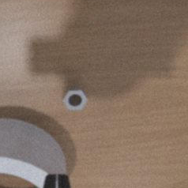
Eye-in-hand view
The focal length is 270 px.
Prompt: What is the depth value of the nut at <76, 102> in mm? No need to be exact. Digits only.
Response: 205

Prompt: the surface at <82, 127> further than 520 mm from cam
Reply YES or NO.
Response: NO

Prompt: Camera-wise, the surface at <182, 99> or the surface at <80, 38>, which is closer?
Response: surface at <80, 38>

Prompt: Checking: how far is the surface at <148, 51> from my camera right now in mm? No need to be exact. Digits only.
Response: 198

